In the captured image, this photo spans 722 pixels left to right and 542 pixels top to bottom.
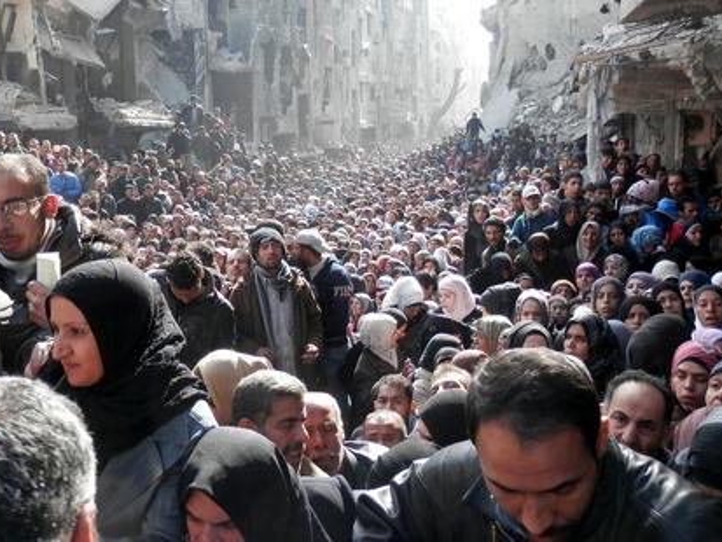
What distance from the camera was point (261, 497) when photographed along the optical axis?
2.36 metres

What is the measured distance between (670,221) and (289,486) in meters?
8.44

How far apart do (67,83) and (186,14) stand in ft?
33.4

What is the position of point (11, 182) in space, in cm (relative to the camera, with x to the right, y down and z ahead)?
(-122, -31, 330)

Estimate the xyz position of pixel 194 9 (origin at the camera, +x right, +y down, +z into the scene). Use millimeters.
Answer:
(-5982, -9412, 34170)

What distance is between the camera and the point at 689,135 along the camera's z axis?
15.5 m

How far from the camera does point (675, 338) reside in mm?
5472

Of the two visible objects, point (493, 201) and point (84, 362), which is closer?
point (84, 362)

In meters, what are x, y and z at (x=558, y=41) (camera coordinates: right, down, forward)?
(7.85, -9.14, 37.85)

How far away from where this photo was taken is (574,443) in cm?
204

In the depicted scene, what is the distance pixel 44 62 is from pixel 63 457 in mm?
24158

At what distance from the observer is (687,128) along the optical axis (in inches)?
614

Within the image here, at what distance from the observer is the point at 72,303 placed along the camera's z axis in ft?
8.25

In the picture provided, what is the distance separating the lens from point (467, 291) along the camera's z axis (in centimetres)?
809

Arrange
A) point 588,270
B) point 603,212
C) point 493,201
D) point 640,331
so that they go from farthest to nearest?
point 493,201 → point 603,212 → point 588,270 → point 640,331

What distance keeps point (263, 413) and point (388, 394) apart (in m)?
1.85

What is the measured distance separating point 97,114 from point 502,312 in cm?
1973

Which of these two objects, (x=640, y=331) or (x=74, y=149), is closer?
(x=640, y=331)

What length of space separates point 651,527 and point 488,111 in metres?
41.9

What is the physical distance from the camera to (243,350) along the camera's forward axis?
626 centimetres

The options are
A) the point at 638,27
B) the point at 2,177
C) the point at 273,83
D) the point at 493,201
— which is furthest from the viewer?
the point at 273,83

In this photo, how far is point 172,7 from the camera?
32.6 metres

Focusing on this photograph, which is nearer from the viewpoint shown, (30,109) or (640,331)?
(640,331)
